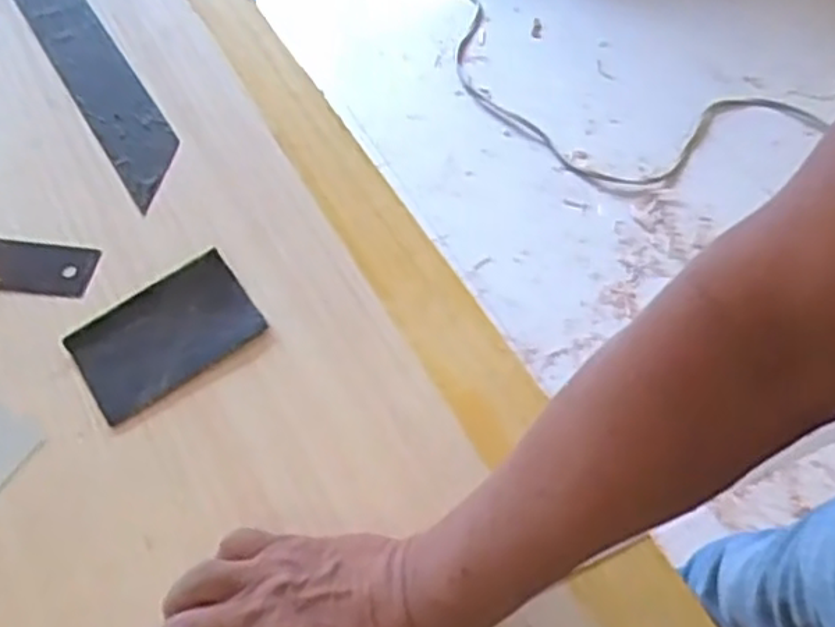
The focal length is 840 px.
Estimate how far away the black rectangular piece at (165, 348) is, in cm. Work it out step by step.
Endpoints: (87, 385), (244, 288)
Physical span ≈ 12.4 cm
Apparent span = √((244 − 87)² + (385 − 288)²) = 185 px
Depth = focal length × physical span / apparent span = 840 × 12.4 / 185 = 56.3 cm
